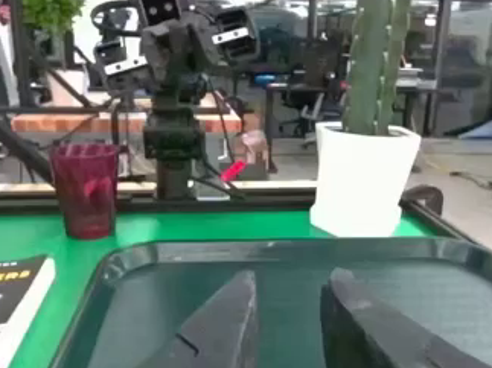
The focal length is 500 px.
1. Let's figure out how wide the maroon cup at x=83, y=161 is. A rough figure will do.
3 inches
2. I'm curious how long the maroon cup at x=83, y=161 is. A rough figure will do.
5 inches
